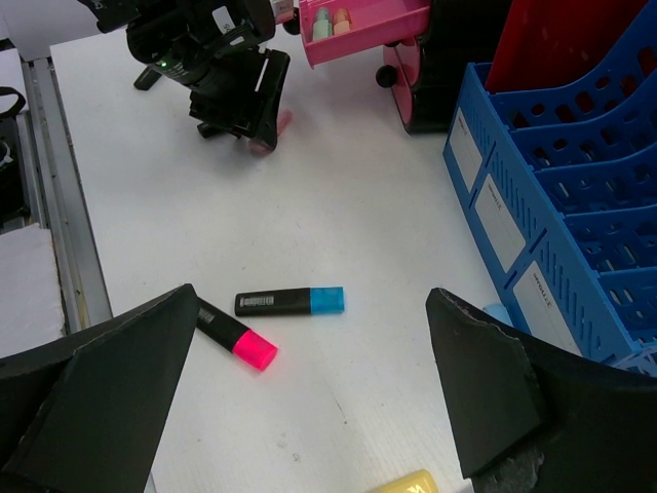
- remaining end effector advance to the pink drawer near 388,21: 14.4 in
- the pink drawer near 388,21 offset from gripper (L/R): 2.6 in to the right
